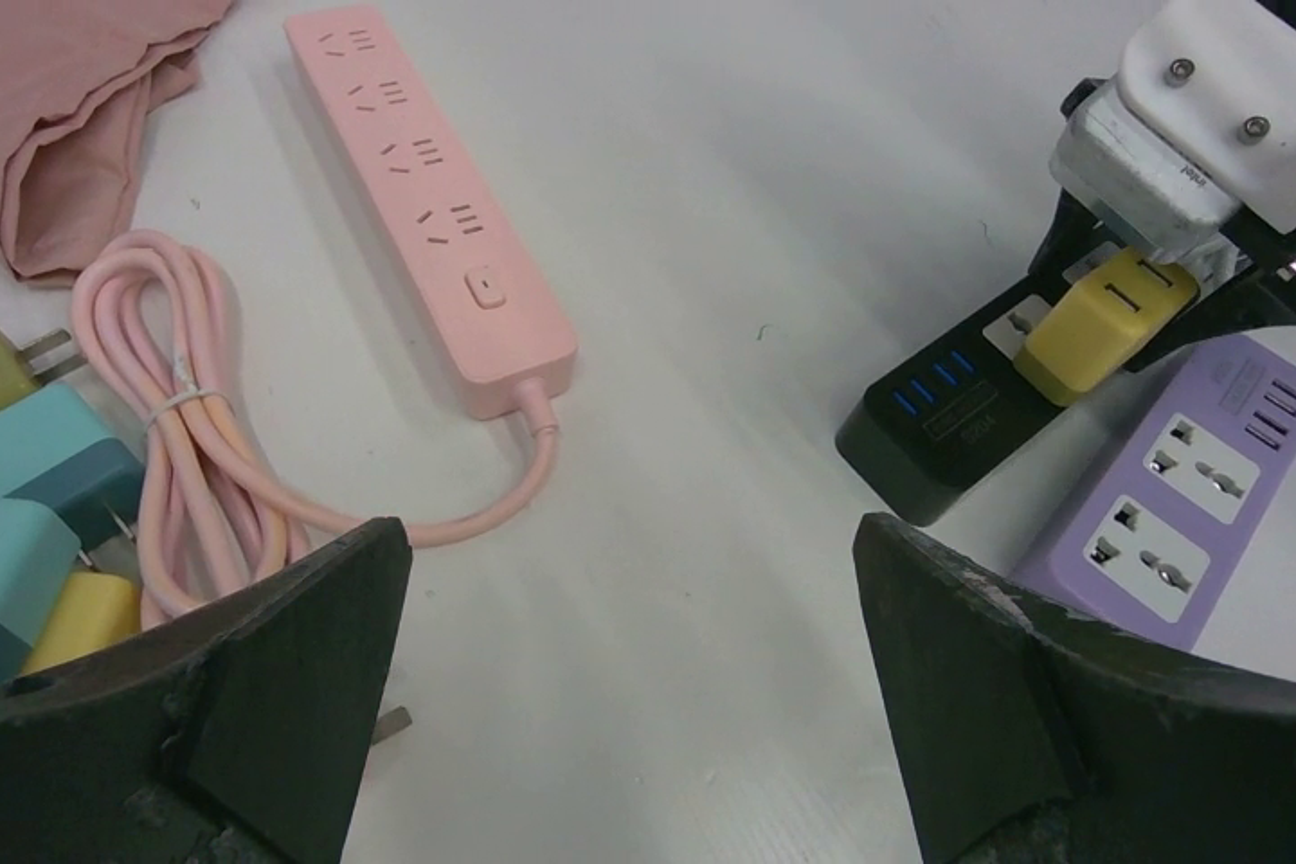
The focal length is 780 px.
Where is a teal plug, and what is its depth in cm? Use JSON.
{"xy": [44, 454], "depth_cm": 23.0}
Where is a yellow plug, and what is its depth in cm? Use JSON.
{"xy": [1125, 301], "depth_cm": 24.4}
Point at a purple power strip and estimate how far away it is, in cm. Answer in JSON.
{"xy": [1142, 544], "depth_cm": 25.2}
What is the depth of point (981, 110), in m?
0.422
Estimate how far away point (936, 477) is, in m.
0.259
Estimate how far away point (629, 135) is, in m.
0.378
